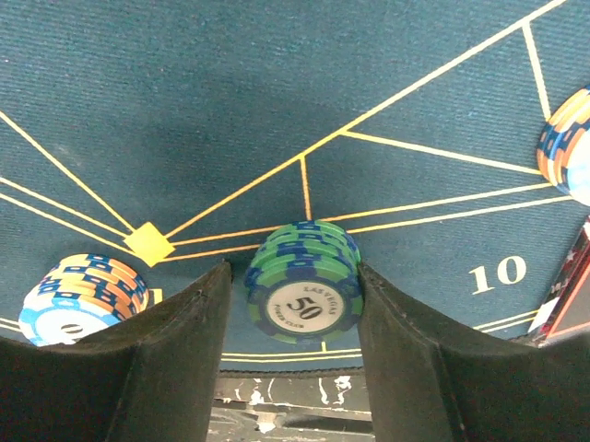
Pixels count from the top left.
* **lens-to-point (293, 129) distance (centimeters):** 11.4
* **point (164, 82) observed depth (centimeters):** 10.5
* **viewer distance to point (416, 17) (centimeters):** 9.6
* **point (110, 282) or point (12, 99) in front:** point (12, 99)
